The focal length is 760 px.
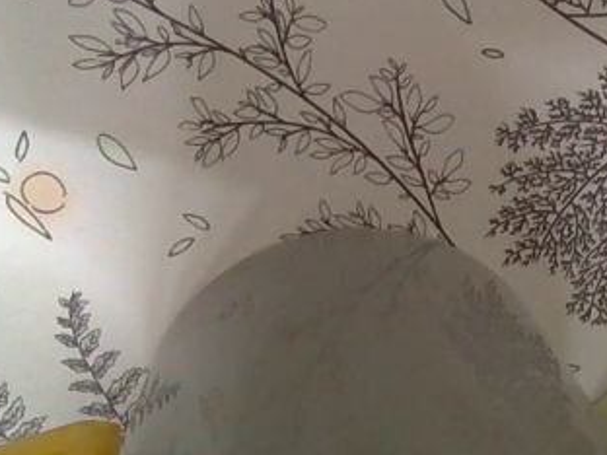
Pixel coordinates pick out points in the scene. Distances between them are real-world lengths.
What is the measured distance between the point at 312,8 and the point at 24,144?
53 millimetres

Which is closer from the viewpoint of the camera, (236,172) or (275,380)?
(275,380)

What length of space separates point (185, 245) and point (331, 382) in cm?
5.6

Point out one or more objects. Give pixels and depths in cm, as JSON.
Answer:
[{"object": "grey mug", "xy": [380, 450], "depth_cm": 7.7}]

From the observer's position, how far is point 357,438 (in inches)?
3.13

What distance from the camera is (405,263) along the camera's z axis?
0.12m

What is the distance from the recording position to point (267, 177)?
134mm

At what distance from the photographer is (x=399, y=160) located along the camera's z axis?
134mm

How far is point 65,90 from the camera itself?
12.9 centimetres

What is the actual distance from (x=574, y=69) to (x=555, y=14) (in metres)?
0.01

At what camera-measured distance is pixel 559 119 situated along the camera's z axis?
0.13 meters

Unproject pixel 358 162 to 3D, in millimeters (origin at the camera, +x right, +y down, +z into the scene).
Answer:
(10, -12, 134)

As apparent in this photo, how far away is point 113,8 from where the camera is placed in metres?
0.12

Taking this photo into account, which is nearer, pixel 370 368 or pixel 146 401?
pixel 370 368

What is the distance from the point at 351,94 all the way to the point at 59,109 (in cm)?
4.9

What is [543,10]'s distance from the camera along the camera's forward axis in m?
0.13

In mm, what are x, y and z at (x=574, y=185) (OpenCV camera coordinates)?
(50, -8, 136)
